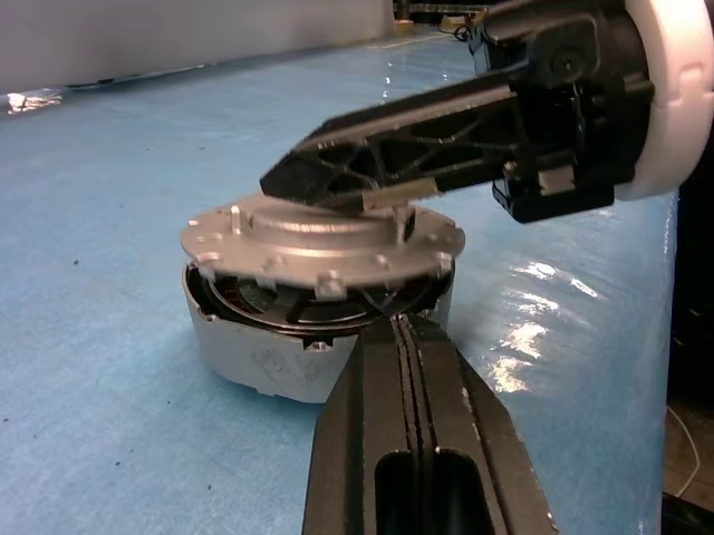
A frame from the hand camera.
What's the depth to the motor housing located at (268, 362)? 4.8 inches
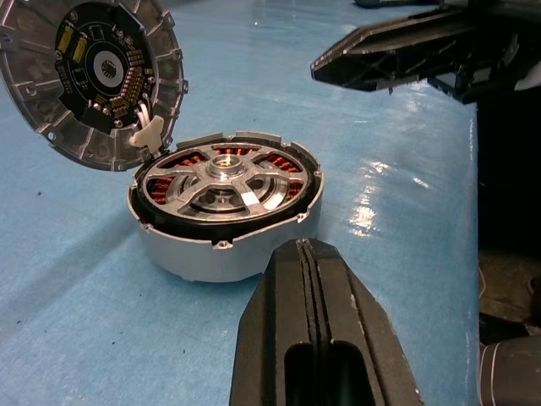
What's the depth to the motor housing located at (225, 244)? 5.5 inches
